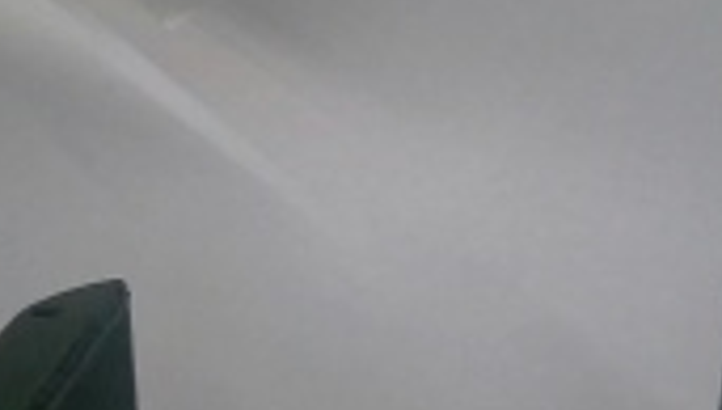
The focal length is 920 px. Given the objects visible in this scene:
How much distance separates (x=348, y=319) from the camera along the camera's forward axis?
17.0 centimetres

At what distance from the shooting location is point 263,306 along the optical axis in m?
0.171

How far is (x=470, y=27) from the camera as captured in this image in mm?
226

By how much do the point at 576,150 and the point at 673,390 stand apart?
6.0 centimetres

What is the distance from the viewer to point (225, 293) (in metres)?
0.173

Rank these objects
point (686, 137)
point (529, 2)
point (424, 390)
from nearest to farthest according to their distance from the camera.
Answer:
point (424, 390) → point (686, 137) → point (529, 2)

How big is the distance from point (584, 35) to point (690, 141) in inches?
1.56

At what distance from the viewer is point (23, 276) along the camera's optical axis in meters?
0.175

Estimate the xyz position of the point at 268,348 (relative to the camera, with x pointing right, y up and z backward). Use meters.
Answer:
(-0.017, -0.026, -0.165)

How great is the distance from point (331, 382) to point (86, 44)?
0.358 ft

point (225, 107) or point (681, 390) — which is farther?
point (225, 107)

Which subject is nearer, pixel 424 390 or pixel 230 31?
pixel 424 390

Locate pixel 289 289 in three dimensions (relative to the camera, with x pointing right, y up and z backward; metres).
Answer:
(-0.014, -0.016, -0.174)

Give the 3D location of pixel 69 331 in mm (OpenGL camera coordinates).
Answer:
(-27, -12, -85)

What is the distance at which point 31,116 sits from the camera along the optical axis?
0.203 m

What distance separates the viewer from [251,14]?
0.748ft

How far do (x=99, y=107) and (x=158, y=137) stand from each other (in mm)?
17

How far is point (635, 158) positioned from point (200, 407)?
0.105 m

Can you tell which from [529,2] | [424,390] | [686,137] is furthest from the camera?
[529,2]

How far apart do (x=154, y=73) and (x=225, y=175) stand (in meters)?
0.037

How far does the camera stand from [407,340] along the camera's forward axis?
0.167 meters

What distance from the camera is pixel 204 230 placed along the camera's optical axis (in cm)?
18.3

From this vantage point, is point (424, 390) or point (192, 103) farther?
point (192, 103)
